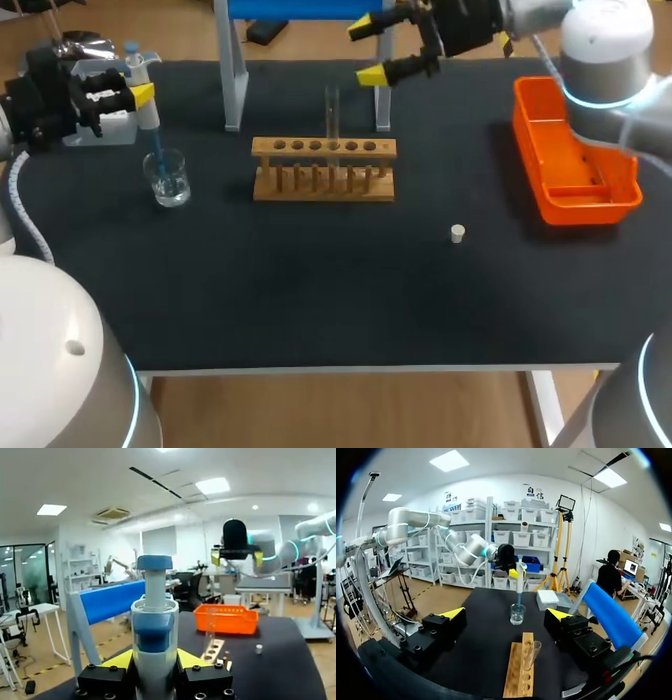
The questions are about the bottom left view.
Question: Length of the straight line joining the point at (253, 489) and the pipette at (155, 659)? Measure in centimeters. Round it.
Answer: Around 402 centimeters, point to point.

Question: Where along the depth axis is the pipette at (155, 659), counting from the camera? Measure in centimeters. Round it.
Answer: Depth: 9 centimeters.

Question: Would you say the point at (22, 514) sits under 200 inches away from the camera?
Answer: yes

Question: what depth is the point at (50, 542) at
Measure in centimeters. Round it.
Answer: About 456 centimeters.

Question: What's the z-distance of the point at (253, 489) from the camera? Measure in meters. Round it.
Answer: About 3.02 meters from the camera.

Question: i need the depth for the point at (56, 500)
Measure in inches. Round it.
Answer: It's 103 inches away.

